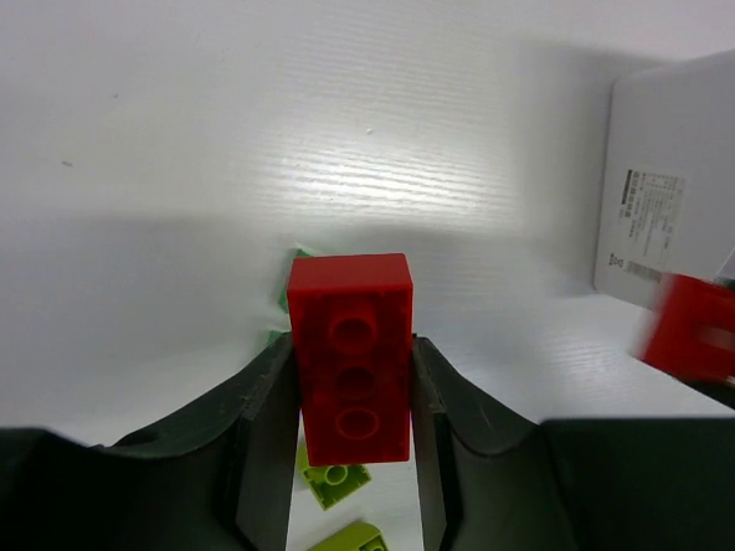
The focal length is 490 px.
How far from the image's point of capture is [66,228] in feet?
0.708

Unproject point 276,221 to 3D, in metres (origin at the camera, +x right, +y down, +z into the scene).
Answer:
(-0.046, -0.027, 0.247)

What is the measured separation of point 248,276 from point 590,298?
0.231 meters

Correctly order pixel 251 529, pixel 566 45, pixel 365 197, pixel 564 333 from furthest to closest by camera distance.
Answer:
pixel 564 333 > pixel 566 45 > pixel 365 197 > pixel 251 529

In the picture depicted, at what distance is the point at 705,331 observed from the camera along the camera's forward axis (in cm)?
15.1

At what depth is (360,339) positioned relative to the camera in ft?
0.420

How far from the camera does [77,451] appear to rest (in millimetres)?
40

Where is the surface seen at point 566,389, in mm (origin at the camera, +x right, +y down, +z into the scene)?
(143, 81, 343)

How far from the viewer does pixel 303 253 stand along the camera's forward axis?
0.256 meters

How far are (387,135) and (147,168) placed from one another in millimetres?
119

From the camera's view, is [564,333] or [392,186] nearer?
[392,186]

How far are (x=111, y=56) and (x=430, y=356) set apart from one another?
0.190 meters

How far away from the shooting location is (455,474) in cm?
6.5

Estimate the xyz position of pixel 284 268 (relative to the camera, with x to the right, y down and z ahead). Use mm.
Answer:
(-43, -3, 254)

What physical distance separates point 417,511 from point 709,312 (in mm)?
235

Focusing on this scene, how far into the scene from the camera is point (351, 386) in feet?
0.443

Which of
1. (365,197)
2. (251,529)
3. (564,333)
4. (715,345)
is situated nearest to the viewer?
(251,529)

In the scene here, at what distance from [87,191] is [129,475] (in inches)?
8.13

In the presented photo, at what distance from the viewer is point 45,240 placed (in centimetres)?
21.4

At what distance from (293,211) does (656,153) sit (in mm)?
209

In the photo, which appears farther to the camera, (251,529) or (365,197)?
(365,197)

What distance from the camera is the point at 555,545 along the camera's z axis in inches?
1.52

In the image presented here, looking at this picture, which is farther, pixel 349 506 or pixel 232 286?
pixel 349 506
